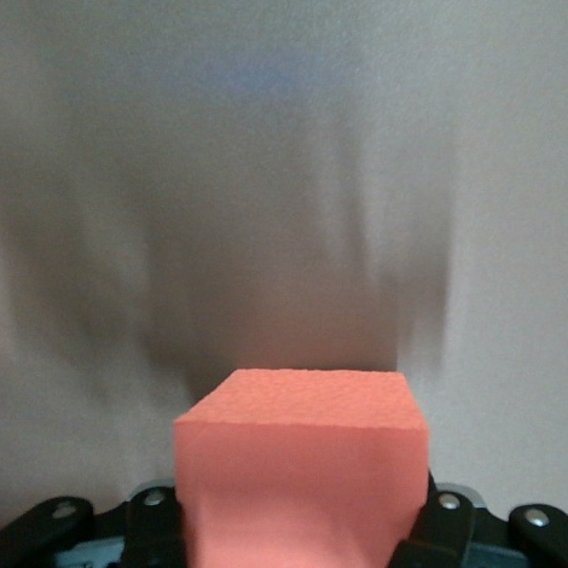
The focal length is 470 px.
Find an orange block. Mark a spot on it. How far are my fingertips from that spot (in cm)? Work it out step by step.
Where the fingertips would meet: at (315, 472), depth: about 16.4 cm
Orange block: at (302, 467), depth: about 10.4 cm
Forward = object depth - fingertip depth = 10.4 - 16.4 = -6.0 cm
Right of the fingertips: about 0.1 cm
Down from the fingertips: about -2.4 cm
Distance = sqrt(forward^2 + right^2 + down^2) = sqrt((-6.0)^2 + 0.1^2 + (-2.4)^2) = 6.5 cm
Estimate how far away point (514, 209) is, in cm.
15.6
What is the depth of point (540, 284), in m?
0.165
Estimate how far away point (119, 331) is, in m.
0.155
